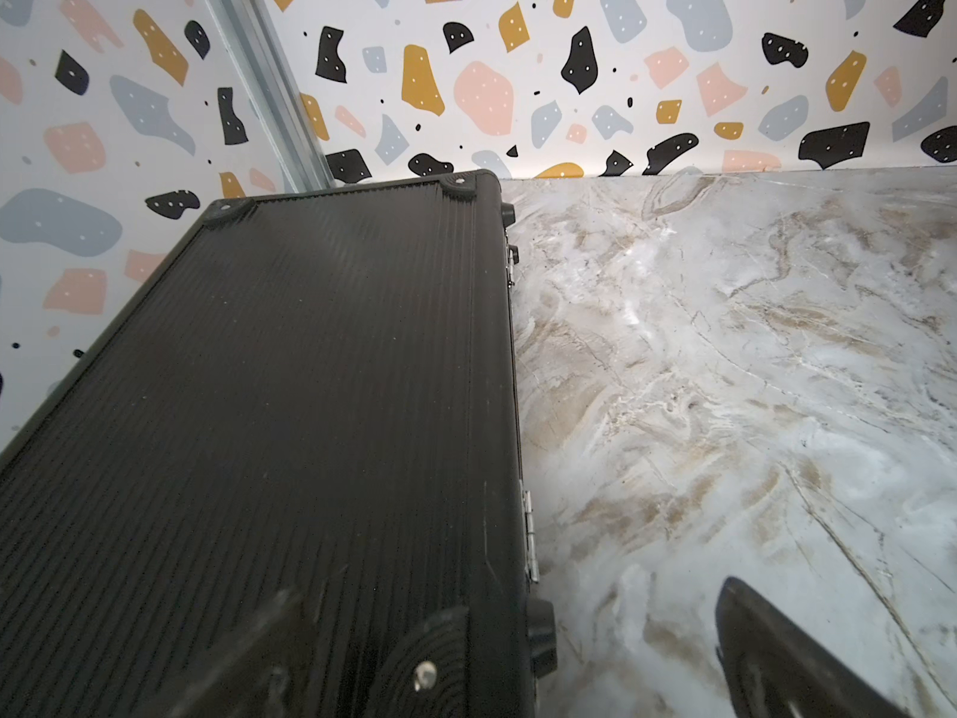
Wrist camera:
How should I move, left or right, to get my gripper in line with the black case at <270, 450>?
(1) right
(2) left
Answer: 2
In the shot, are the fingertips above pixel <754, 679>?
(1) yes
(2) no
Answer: 1
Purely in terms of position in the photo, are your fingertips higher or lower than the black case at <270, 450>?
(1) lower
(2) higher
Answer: 1
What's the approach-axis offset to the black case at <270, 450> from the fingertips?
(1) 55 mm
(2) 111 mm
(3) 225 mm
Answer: 1
